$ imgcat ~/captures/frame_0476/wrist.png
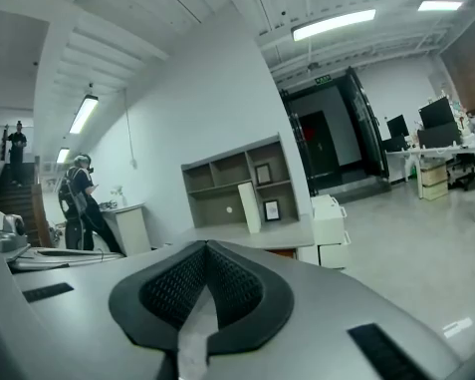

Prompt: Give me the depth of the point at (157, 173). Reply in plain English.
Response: The point at (157, 173) has a depth from the camera of 156 cm.

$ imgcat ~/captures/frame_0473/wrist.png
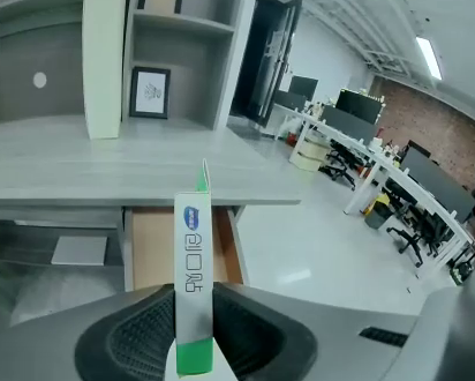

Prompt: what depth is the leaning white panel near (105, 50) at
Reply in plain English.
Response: The leaning white panel near (105, 50) has a depth from the camera of 20 cm.

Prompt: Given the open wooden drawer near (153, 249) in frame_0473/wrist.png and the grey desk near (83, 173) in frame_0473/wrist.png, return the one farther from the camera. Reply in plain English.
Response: As for the open wooden drawer near (153, 249) in frame_0473/wrist.png and the grey desk near (83, 173) in frame_0473/wrist.png, the farther away is the open wooden drawer.

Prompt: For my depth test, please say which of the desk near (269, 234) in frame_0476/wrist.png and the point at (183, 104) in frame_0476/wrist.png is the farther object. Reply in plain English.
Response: Of the desk near (269, 234) in frame_0476/wrist.png and the point at (183, 104) in frame_0476/wrist.png, the one sitting further away is the point at (183, 104) in frame_0476/wrist.png.

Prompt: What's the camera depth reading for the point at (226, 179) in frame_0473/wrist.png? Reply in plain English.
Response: Looking through the camera, the point at (226, 179) in frame_0473/wrist.png is about 28 cm away.

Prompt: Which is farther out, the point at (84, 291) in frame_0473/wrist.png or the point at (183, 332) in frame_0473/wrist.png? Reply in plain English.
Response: Measured from the camera, the farther of the point at (84, 291) in frame_0473/wrist.png and the point at (183, 332) in frame_0473/wrist.png is the point at (84, 291) in frame_0473/wrist.png.

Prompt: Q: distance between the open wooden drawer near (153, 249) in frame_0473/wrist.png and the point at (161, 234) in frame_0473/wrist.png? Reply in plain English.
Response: The Euclidean distance from the open wooden drawer near (153, 249) in frame_0473/wrist.png to the point at (161, 234) in frame_0473/wrist.png measures 3 cm.

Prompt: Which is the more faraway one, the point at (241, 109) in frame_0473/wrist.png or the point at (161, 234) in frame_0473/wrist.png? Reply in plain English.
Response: Of the two, the point at (241, 109) in frame_0473/wrist.png and the point at (161, 234) in frame_0473/wrist.png, the farther is the point at (241, 109) in frame_0473/wrist.png.

